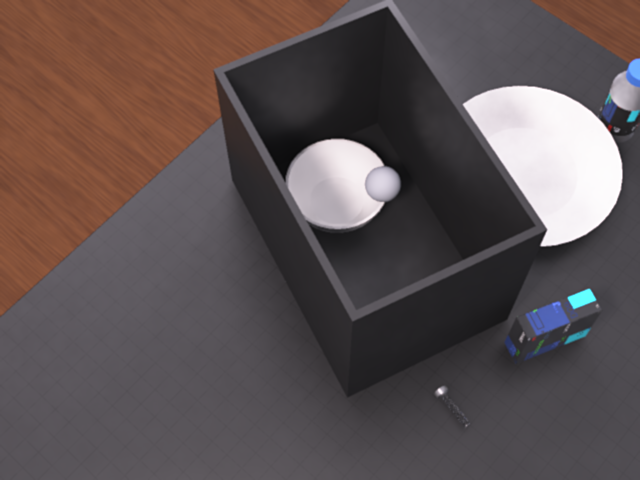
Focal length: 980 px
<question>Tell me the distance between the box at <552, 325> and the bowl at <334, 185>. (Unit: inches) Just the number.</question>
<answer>12.2</answer>
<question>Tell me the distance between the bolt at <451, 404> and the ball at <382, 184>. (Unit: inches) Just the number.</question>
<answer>9.7</answer>
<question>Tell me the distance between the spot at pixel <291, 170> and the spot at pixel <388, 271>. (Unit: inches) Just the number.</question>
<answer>6.3</answer>
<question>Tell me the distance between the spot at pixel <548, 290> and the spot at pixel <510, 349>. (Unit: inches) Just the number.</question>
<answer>3.5</answer>
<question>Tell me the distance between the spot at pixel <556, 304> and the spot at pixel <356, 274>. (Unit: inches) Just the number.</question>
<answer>8.9</answer>
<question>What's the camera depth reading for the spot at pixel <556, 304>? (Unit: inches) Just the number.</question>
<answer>39.8</answer>
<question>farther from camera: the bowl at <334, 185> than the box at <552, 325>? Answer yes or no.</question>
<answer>Yes</answer>
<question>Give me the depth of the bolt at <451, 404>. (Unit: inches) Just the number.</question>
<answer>40.6</answer>
